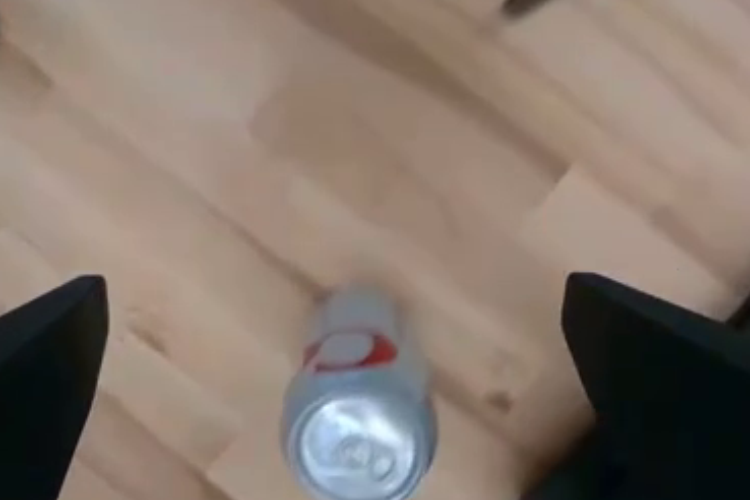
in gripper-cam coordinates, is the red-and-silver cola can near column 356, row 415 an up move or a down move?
down
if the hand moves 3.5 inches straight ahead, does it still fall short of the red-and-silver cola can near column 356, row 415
yes
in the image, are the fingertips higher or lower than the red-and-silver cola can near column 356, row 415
higher
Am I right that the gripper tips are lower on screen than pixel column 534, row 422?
no
